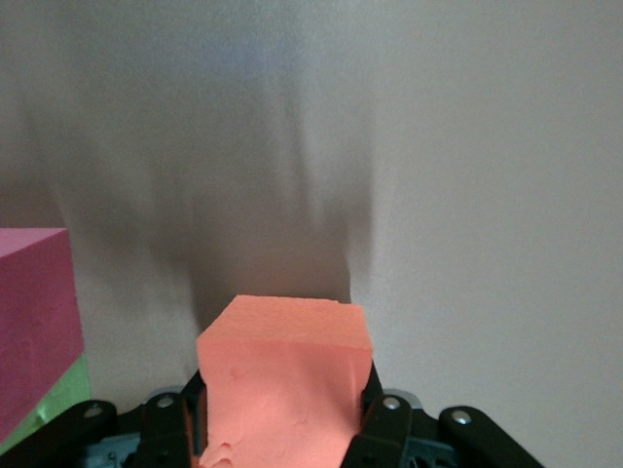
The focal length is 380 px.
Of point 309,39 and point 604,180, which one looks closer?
point 309,39

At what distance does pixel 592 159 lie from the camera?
181 mm

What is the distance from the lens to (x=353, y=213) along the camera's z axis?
0.174m

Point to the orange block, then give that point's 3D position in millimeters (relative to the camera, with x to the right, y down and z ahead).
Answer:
(285, 376), at (-10, 48, 129)

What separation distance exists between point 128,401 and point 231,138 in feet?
0.449

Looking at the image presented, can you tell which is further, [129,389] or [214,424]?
[129,389]

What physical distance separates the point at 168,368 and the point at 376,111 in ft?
0.507

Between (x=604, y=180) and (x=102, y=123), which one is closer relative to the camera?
(x=102, y=123)

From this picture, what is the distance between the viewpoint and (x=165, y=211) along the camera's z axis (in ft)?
0.538

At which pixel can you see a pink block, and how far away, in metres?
(33, 312), 0.138 metres

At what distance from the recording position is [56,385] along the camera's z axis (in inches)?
6.30

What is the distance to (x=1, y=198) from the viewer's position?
6.09 inches

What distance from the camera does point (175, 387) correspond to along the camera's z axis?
0.185 meters

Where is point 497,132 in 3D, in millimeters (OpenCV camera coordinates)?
(84, -49, 173)

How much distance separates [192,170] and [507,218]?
150 mm

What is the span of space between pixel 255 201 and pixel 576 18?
0.532 feet

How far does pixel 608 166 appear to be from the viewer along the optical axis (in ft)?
0.602

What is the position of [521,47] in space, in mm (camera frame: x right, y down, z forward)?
(91, -84, 164)

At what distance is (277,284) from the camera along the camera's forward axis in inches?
7.01
